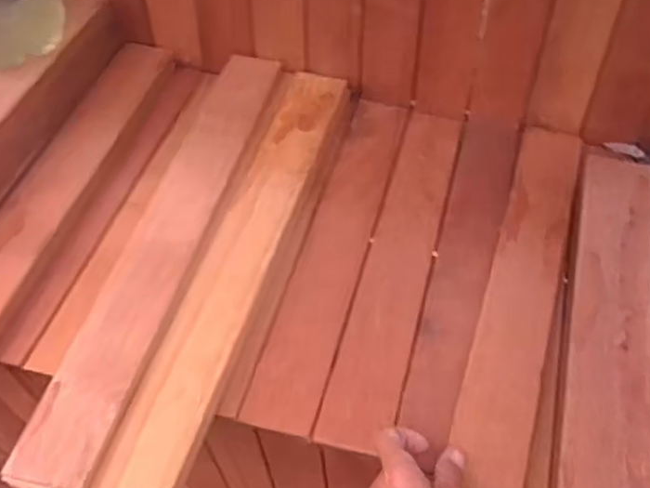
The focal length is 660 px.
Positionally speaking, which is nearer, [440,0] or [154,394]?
[154,394]

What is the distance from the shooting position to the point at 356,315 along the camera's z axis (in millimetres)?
636

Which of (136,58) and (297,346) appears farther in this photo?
(136,58)

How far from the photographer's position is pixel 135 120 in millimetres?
782

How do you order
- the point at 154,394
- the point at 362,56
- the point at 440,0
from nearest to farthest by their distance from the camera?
the point at 154,394 < the point at 440,0 < the point at 362,56

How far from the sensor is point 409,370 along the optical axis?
602mm

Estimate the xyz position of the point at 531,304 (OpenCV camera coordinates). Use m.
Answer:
(0.197, 0.058, 0.622)

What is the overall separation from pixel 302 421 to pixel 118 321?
0.599ft

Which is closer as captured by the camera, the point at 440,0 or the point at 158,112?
the point at 440,0

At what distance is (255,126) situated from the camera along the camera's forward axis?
2.450ft

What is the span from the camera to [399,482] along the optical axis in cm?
48.7

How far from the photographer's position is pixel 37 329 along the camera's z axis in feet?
2.114

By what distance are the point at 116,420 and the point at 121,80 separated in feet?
1.401

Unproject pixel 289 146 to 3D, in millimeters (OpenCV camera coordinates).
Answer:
(-39, -107, 731)

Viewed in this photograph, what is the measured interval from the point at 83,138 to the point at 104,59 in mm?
116

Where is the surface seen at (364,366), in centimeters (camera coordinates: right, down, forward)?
(3.6, 11.1, 60.7)

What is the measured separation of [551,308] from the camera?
0.619 m

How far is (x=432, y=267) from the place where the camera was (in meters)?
0.664

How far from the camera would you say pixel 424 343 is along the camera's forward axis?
2.020 ft

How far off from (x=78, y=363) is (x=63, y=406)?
0.036 meters

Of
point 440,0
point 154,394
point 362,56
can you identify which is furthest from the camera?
point 362,56

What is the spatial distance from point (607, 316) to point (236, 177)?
0.386m

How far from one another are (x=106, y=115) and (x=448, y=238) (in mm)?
417
